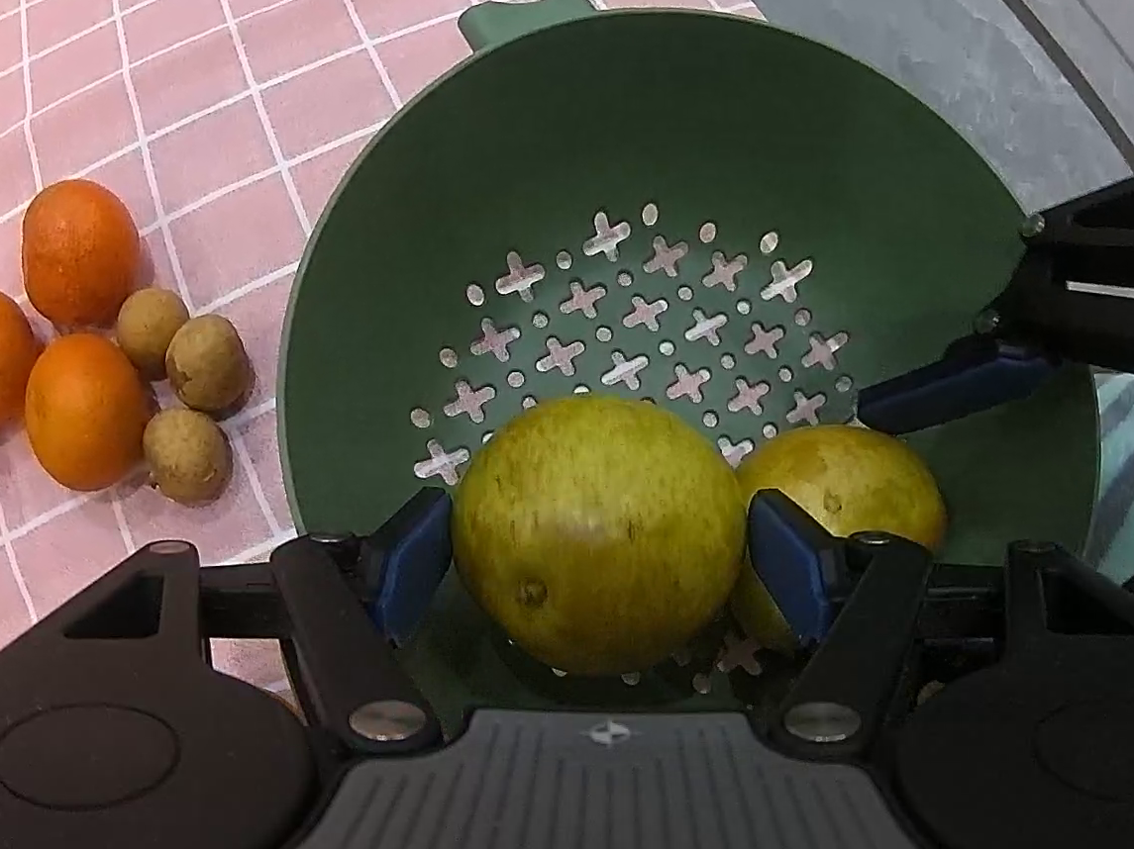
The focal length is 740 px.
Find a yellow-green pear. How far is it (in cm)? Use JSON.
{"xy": [595, 531], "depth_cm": 13.1}
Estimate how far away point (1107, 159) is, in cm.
92.0
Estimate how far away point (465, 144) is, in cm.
17.9
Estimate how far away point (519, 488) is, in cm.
13.6
